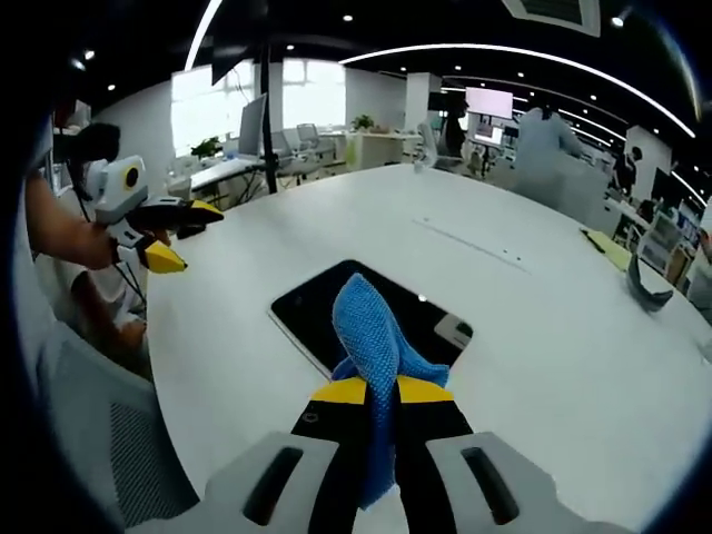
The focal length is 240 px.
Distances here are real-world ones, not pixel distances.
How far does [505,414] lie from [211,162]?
2395mm

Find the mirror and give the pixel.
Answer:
[323,306]

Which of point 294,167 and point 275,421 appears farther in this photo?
point 294,167

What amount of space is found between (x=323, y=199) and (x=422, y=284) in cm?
43.2

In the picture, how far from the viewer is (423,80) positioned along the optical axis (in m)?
4.51

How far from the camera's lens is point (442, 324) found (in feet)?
0.91

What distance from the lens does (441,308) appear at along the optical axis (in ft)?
0.98

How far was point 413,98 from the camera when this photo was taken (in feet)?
16.27

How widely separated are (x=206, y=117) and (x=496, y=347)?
4978mm

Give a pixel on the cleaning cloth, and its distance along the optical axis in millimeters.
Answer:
(369,334), 111 millimeters

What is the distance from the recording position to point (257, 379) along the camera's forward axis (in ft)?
0.70

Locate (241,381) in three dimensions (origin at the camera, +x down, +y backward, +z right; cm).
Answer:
(12.0, -21.0, -13.9)

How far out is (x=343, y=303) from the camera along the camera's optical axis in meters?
0.12

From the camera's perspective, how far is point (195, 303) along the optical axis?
301 millimetres

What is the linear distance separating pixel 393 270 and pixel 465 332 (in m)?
0.15

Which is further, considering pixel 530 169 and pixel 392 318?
pixel 530 169

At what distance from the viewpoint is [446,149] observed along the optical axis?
80.59 inches

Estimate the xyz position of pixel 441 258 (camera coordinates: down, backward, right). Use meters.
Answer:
(-0.023, -0.404, 0.127)

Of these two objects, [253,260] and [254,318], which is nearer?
[254,318]
